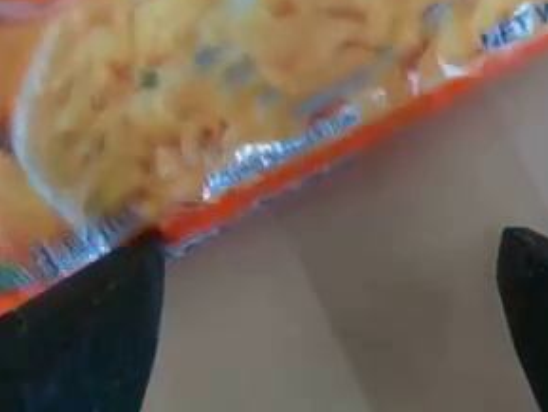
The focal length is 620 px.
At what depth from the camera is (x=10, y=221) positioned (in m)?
0.102

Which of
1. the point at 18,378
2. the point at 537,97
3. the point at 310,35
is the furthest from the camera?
the point at 537,97

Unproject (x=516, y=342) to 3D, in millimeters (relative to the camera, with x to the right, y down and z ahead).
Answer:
(40, 22, 103)

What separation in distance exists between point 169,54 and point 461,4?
0.150 feet

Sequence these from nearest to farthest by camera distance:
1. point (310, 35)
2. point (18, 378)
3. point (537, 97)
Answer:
point (18, 378) < point (310, 35) < point (537, 97)

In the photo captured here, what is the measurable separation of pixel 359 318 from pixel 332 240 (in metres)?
0.016

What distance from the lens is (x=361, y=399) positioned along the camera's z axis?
0.124 meters

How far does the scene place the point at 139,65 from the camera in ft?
0.310

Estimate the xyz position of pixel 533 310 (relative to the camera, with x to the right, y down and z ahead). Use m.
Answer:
(0.040, 0.016, 0.097)

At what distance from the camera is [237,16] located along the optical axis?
93 mm

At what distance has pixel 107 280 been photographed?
0.086 m

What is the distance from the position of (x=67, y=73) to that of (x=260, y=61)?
0.030 metres

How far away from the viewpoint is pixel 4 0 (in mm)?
93

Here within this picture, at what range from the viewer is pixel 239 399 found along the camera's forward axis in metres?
0.127

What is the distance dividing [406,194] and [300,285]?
2.8cm

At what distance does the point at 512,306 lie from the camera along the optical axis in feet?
0.342

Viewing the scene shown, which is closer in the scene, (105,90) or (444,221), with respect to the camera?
(105,90)

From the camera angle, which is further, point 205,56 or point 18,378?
point 205,56

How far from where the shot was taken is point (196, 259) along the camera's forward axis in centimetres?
12.8

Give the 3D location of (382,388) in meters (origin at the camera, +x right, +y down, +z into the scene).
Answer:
(0.021, 0.035, 0.123)

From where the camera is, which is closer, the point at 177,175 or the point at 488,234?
the point at 177,175
